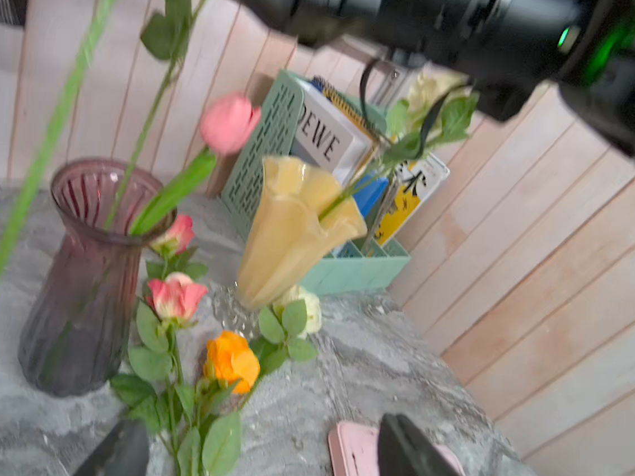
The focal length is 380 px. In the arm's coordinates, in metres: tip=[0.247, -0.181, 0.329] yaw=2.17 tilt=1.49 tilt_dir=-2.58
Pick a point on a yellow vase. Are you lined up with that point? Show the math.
Yellow vase: at (286, 238)
Going straight down, the gripper lands: below the image
Error right in the image ≈ 0.094 m
Error up in the image ≈ 0.304 m
Image right, in the arm's axes = (cos(yaw), sin(yaw)) = (cos(2.17), sin(2.17)) = (-0.564, 0.826)
Image up, in the arm's axes = (-sin(yaw), cos(yaw)) = (-0.826, -0.564)
Move = error right · image right + error up · image up = 0.094 · (-0.564, 0.826) + 0.304 · (-0.826, -0.564) = (-0.304, -0.094) m
Goal = tip + move = (0.247, -0.181) + (-0.304, -0.094) = (-0.057, -0.275) m
Distance to move = √((-0.304)² + (-0.094)²) = 0.318 m
Lined up (within 0.02 m)? 0.318 ≥ 0.02, so no
